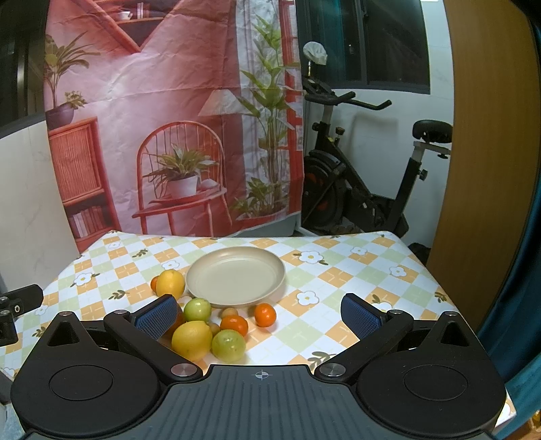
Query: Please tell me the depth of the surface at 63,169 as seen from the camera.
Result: approximately 28 in
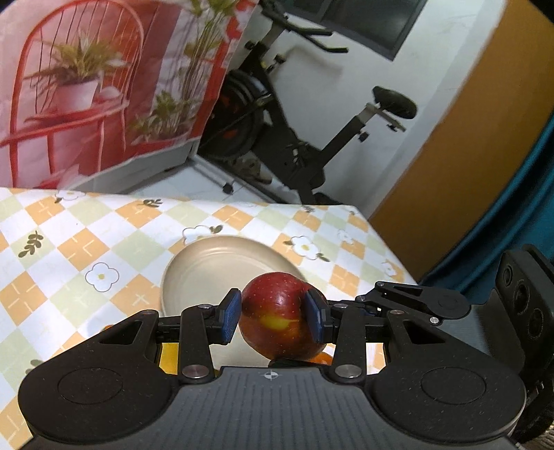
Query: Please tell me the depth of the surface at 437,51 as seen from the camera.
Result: approximately 34 in
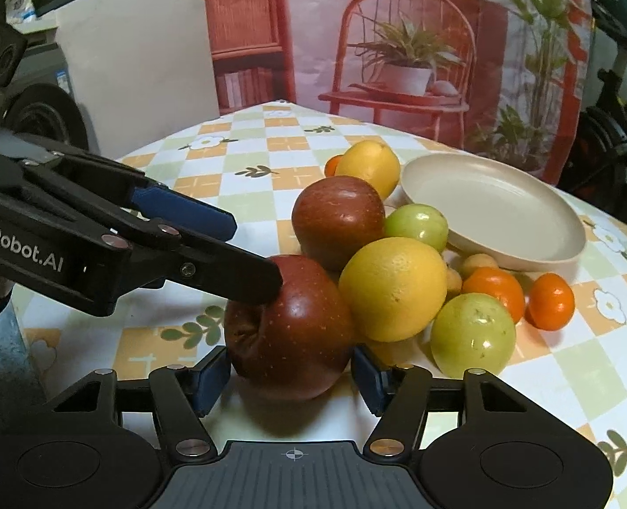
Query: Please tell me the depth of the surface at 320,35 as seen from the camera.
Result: approximately 28 in
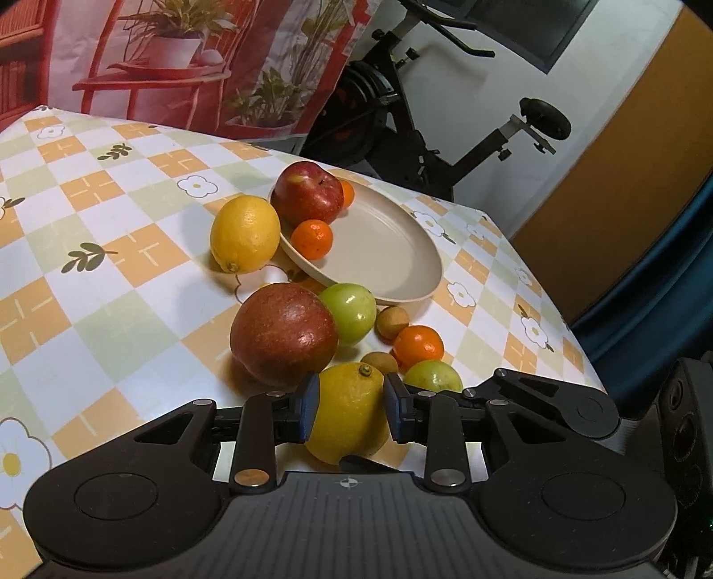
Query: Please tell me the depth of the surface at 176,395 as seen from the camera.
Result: approximately 7 in
